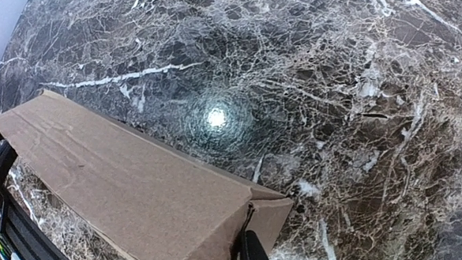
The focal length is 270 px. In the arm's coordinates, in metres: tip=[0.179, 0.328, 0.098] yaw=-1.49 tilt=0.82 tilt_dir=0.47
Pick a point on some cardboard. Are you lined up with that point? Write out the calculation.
Cardboard: pixel (167, 209)
Going straight down, the gripper lands at: (226, 242)
Gap right in the image ~ -0.019 m
Gap up in the image ~ 0.013 m
Image right, in the arm's axes = (cos(yaw), sin(yaw)) = (cos(-1.49), sin(-1.49)) = (0.081, -0.997)
Image up, in the arm's axes = (-sin(yaw), cos(yaw)) = (0.997, 0.081)
Move = gap right * image right + gap up * image up = -0.019 * (0.081, -0.997) + 0.013 * (0.997, 0.081) = (0.011, 0.020) m
Target = tip + move = (0.179, 0.328) + (0.011, 0.020) = (0.190, 0.348) m
Distance to move = sqrt(0.011**2 + 0.020**2) = 0.023 m
Lined up (within 0.02 m)? 0.023 >= 0.02, so no
